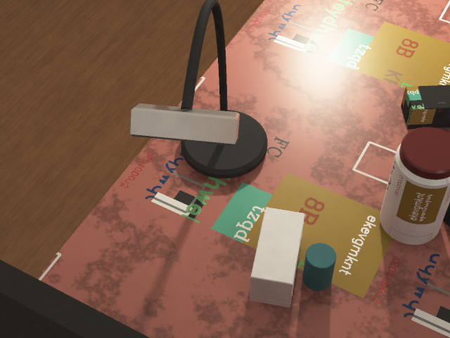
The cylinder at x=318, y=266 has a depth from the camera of 862 mm.
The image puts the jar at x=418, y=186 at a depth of 852 mm.
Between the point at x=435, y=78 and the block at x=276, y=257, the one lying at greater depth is the point at x=435, y=78.
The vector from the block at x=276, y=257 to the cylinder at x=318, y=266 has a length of 49 mm.
